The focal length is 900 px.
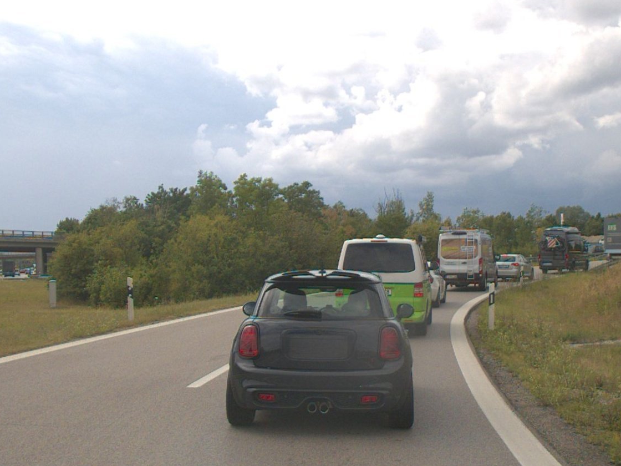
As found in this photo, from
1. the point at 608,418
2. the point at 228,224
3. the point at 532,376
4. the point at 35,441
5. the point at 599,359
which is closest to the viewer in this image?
the point at 35,441

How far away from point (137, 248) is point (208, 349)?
148 feet

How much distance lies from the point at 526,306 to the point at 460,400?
65.3ft

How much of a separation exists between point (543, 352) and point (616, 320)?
18.1ft

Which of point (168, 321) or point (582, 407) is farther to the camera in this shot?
point (168, 321)

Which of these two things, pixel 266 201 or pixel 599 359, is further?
pixel 266 201

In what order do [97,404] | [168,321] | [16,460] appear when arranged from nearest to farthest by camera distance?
[16,460] → [97,404] → [168,321]

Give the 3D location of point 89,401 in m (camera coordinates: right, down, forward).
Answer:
(-2.43, 1.76, 9.74)

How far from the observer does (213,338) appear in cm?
1765

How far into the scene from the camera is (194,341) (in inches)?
671

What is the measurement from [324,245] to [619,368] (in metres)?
41.7

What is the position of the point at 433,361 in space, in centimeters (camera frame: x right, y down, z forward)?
(191, 189, 1380)

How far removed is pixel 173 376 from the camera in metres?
11.8

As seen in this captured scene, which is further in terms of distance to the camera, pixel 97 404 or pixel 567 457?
pixel 97 404

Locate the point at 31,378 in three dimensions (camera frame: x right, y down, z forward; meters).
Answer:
(-3.63, 1.80, 11.57)

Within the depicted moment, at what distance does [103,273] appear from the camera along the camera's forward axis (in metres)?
44.1

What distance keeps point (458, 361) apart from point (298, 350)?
6.29 metres

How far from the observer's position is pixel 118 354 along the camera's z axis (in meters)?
14.6

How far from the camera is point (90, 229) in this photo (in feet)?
183

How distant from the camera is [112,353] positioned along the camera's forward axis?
14.9 m

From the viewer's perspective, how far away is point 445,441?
25.4 feet

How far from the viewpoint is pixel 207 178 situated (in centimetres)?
6197

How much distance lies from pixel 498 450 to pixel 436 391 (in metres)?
3.36
